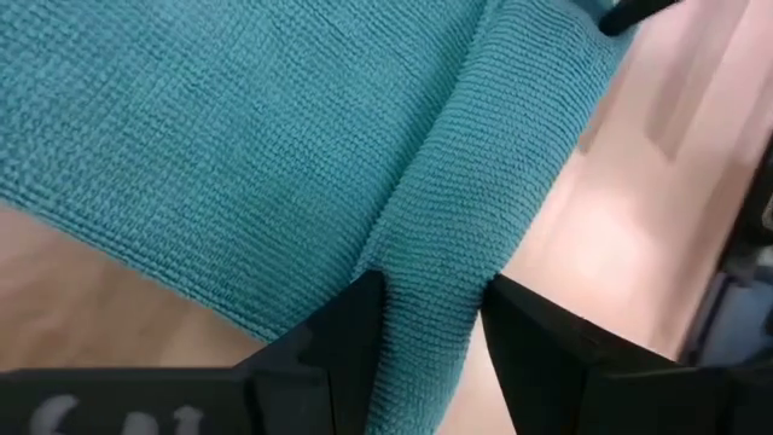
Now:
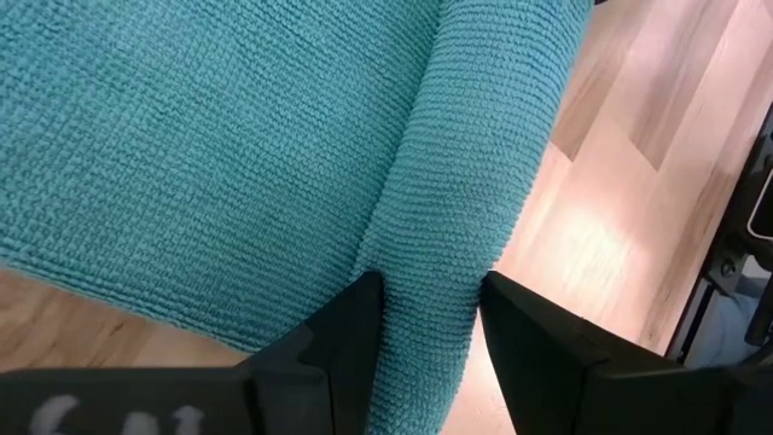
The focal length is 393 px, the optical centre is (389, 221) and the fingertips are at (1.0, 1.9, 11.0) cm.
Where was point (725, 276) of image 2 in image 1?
[742, 267]
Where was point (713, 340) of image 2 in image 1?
[729, 332]
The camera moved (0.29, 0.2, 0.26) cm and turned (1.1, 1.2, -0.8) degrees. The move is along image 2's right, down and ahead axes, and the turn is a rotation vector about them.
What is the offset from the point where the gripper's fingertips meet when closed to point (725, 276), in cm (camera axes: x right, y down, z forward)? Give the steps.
Match in image 1: (742, 267)
Lens distortion: small
With the camera's turn undone = (742, 267) rotated by (-1.1, -1.2, 0.8) degrees = (728, 279)
Parallax in x = 728 - 725 = 3 px, too small to triangulate
Depth by eye: about 19.0 cm
Right of the camera: about 16.5 cm
Down from the camera: about 2.7 cm
From the fingertips = (right, down, depth) - fingertips = (16.5, 2.7, 19.0) - (1.0, 1.9, 11.0) = (15.5, 0.8, 8.0) cm
If I closed now, would that point be between the fingertips? no
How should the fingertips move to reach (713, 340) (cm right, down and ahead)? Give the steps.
Match in image 1: (729, 332)
Lens distortion: small
With the camera's turn undone = (729, 332) rotated by (-1.1, -1.2, 0.8) degrees = (715, 343)
Parallax in y = 343 - 340 = 3 px, too small to triangulate
Depth by eye: about 18.6 cm
Right of the camera: about 15.6 cm
Down from the camera: about 5.7 cm
From the fingertips = (right, down, depth) - fingertips = (15.6, 5.7, 18.6) - (1.0, 1.9, 11.0) = (14.6, 3.8, 7.6) cm
If I closed now, would that point be between the fingertips? no
